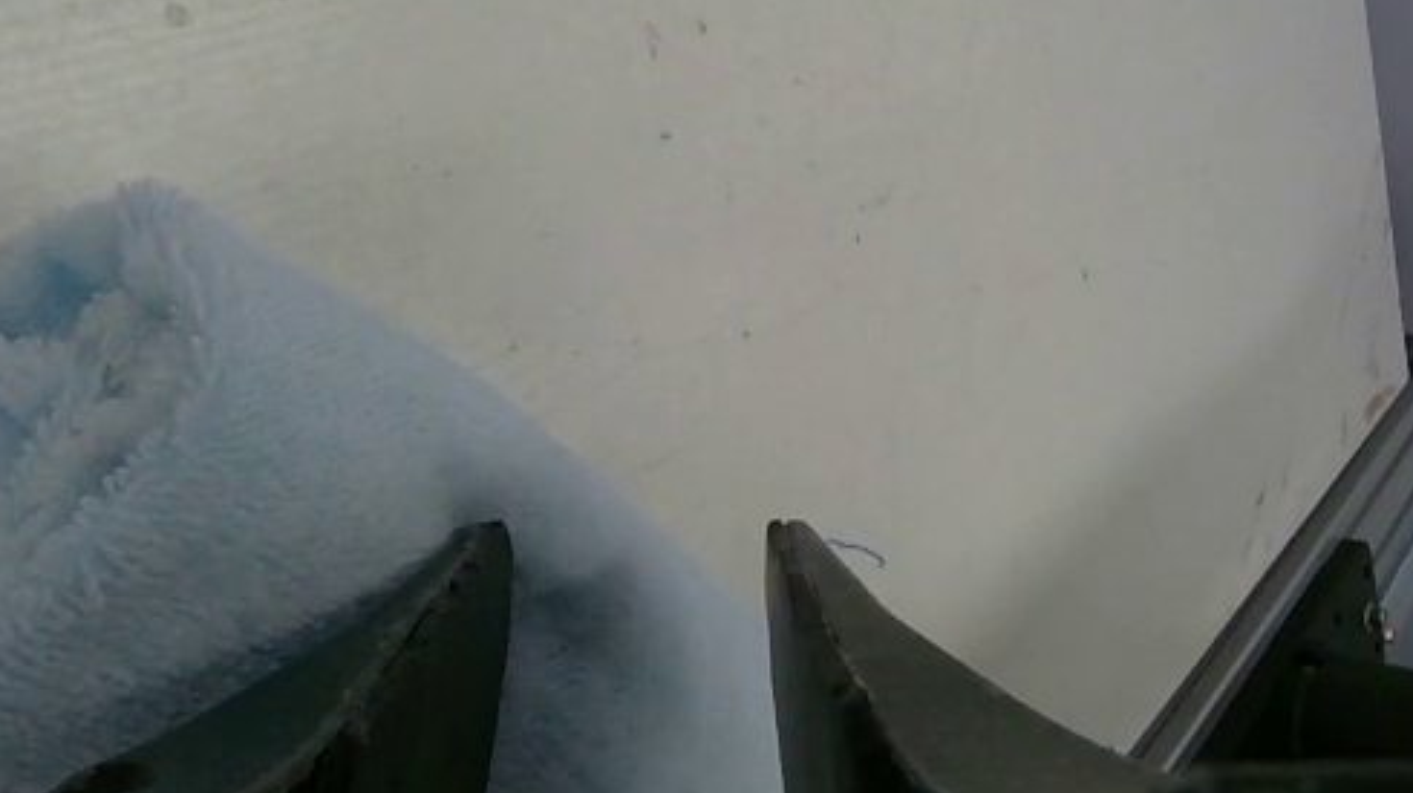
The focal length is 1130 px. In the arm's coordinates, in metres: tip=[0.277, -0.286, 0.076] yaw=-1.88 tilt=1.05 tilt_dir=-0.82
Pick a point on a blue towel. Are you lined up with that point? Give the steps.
Blue towel: at (154, 451)
Where the gripper would land if lowered vertically: (580, 527)
Gap right in the image: about -0.052 m
Gap up in the image: about 0.013 m
Image right, in the arm's axes = (cos(yaw), sin(yaw)) = (cos(-1.88), sin(-1.88)) = (-0.304, -0.953)
Image up, in the arm's axes = (-sin(yaw), cos(yaw)) = (0.953, -0.304)
Move = gap right * image right + gap up * image up = -0.052 * (-0.304, -0.953) + 0.013 * (0.953, -0.304) = (0.028, 0.046) m
Target = tip + move = (0.277, -0.286) + (0.028, 0.046) = (0.305, -0.240) m
Distance to move = sqrt(0.028^2 + 0.046^2) = 0.054 m
Lined up (within 0.02 m)? 0.054 >= 0.02, so no
